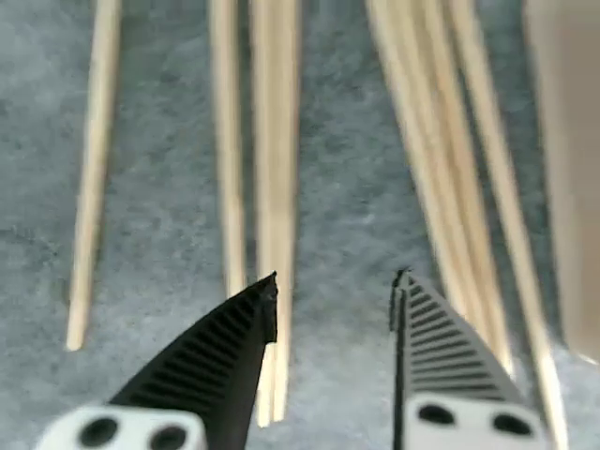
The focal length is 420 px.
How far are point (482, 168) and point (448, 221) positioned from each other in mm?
20

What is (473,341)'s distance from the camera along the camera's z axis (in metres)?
0.091

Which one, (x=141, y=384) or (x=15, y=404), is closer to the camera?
(x=141, y=384)

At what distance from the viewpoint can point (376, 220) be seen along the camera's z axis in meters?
0.145

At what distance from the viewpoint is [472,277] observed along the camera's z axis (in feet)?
0.492

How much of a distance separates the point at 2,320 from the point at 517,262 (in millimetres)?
198

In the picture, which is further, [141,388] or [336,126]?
[336,126]

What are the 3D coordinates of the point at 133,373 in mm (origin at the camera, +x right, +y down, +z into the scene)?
(-69, 62, 177)

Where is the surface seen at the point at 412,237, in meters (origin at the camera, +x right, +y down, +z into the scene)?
(0.038, 0.005, 0.146)

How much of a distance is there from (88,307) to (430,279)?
13.1 cm

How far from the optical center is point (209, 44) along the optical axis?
12.7 centimetres

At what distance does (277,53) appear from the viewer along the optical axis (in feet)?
0.407

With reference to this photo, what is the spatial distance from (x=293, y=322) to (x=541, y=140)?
104 mm

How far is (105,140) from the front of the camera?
0.461 feet

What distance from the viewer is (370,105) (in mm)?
131

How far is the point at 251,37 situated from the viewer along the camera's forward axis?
12.5cm

